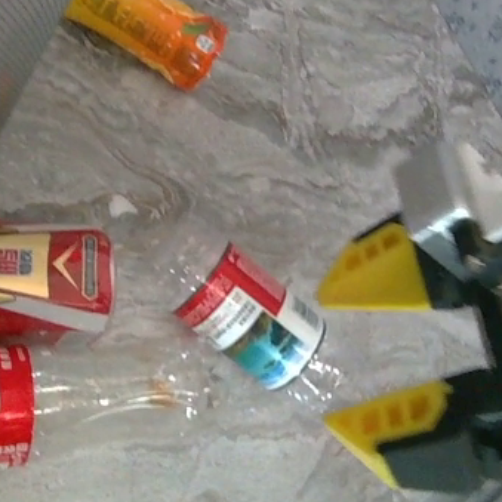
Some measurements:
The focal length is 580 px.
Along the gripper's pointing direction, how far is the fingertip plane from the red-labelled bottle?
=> About 23.6 cm.
